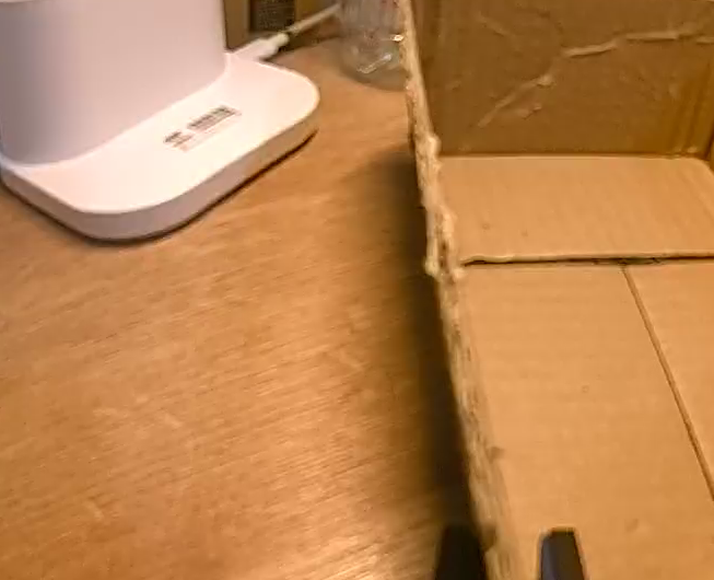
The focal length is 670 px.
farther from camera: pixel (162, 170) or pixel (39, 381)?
Pixel (162, 170).
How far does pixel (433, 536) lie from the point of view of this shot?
13.1 centimeters.
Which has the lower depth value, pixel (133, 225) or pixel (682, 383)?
Pixel (682, 383).
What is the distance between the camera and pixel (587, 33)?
19.6 centimeters.
